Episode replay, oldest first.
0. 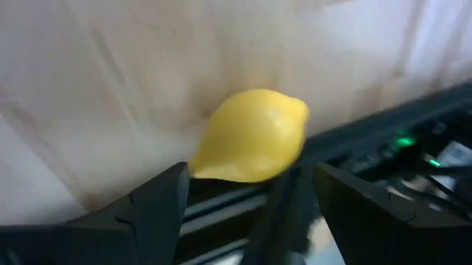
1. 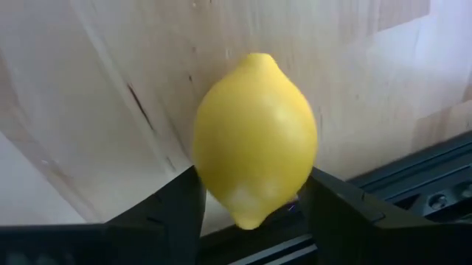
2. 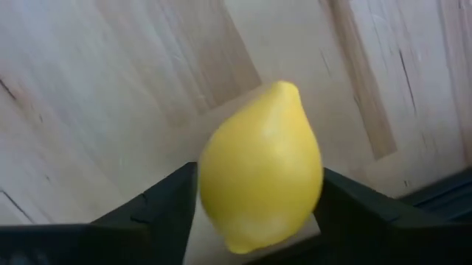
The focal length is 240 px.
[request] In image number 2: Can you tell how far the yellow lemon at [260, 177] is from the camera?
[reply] 7.6 cm
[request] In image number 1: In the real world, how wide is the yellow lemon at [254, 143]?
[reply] 4.7 cm
